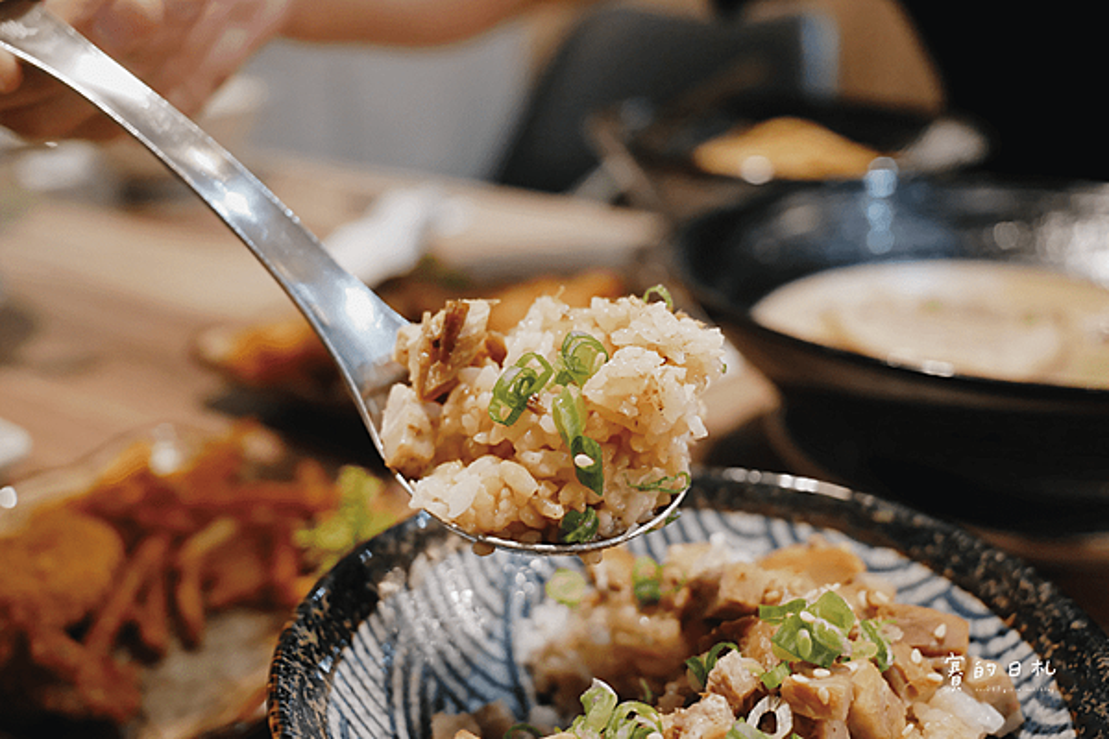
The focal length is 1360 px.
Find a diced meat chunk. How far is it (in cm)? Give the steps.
Position in the image: (816, 562)
Opposite edges: (764, 557), (865, 566)
Apparent size = √((865 − 764)² + (566 − 557)²) = 101 px
Actual size ≈ 2.1 cm
Distance from the camera = focal length × actual size ÷ apparent size = 1360 × 2.1 ÷ 101 = 28.3 cm
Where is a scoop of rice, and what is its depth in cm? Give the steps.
Position in the image: (535, 446)
Opposite edges: (387, 457), (719, 372)
Apparent size = √((719 − 387)² + (457 − 372)²) = 343 px
Actual size ≈ 6.5 cm
Distance from the camera = focal length × actual size ÷ apparent size = 1360 × 6.5 ÷ 343 = 25.8 cm
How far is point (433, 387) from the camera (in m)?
0.264
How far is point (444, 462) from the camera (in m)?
0.269
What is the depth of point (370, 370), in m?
0.290
